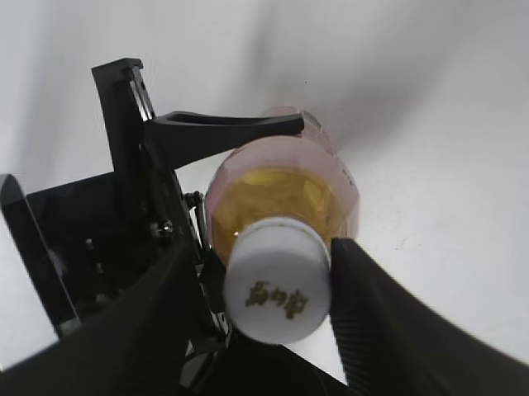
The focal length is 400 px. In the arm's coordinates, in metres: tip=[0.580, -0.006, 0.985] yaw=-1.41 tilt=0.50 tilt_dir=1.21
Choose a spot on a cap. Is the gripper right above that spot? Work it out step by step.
Cap: pixel (278, 290)
Going straight down, the gripper lands at: (262, 268)
Gap right in the image ≈ 0.010 m
Gap up in the image ≈ -0.001 m
Image right, in the arm's axes = (cos(yaw), sin(yaw)) = (cos(-1.41), sin(-1.41)) = (0.160, -0.987)
Image up, in the arm's axes = (-sin(yaw), cos(yaw)) = (0.987, 0.160)
Move = gap right * image right + gap up * image up = 0.010 * (0.160, -0.987) + (-0.001) * (0.987, 0.160) = (0.001, -0.010) m
New position = tip + move = (0.580, -0.006) + (0.001, -0.010) = (0.581, -0.016) m
Distance to move = sqrt(0.001^2 + (-0.010)^2) = 0.010 m
Lined up (within 0.02 m)? 0.010 < 0.02, so yes
